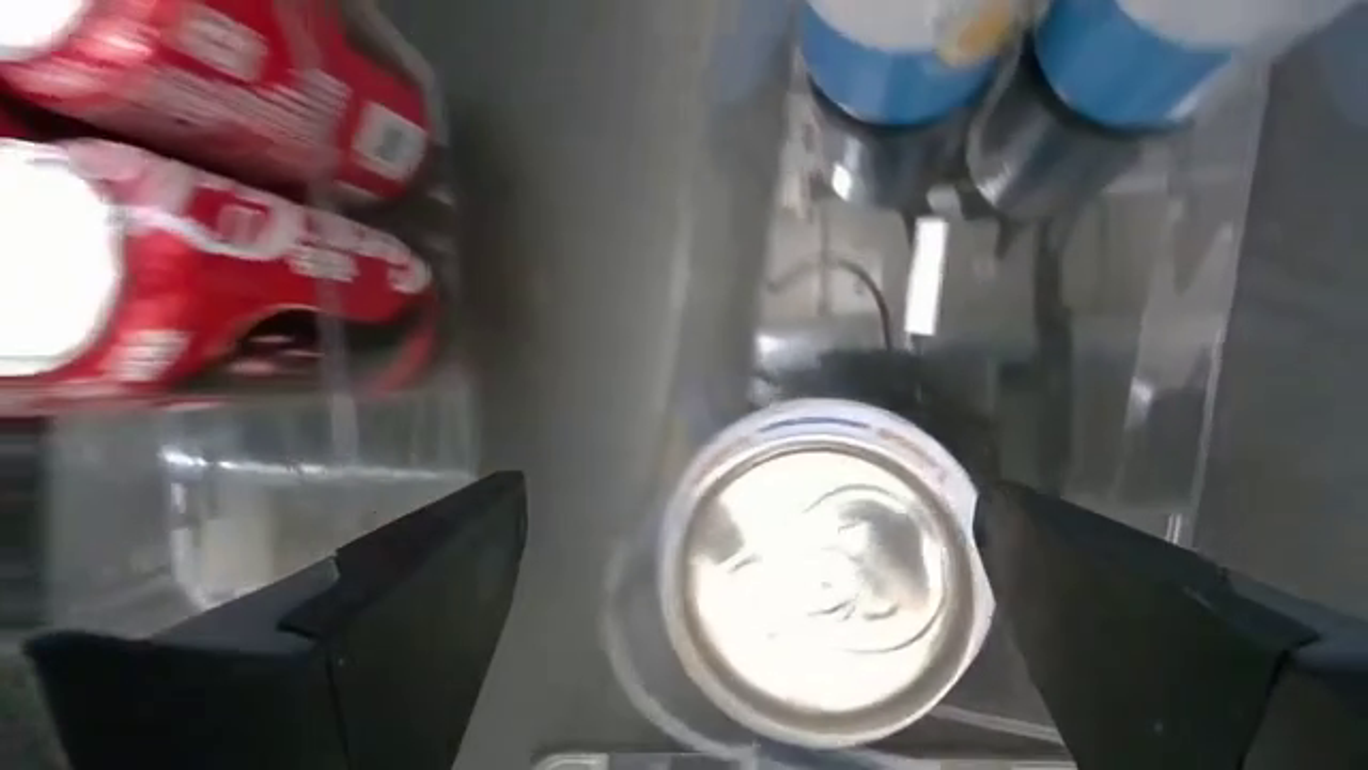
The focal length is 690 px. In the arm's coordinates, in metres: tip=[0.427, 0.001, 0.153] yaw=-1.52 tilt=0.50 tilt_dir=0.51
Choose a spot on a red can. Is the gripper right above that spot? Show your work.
Red can: pixel (244, 84)
Going straight down, the gripper lands at: (773, 502)
Offset right in the image ≈ -0.145 m
Offset up in the image ≈ 0.110 m
Image right, in the arm's axes = (cos(yaw), sin(yaw)) = (cos(-1.52), sin(-1.52)) = (0.051, -0.999)
Image up, in the arm's axes = (-sin(yaw), cos(yaw)) = (0.999, 0.051)
Move = offset right × image right + offset up × image up = -0.145 × (0.051, -0.999) + 0.110 × (0.999, 0.051) = (0.102, 0.150) m
Target = tip + move = (0.427, 0.001) + (0.102, 0.150) = (0.529, 0.151) m
Length of the move = √(0.102² + 0.150²) = 0.181 m
Lined up (within 0.02 m)? 0.181 ≥ 0.02, so no
